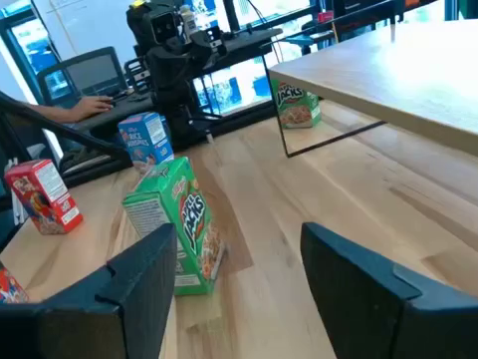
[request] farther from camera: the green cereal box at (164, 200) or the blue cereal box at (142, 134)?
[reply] the blue cereal box
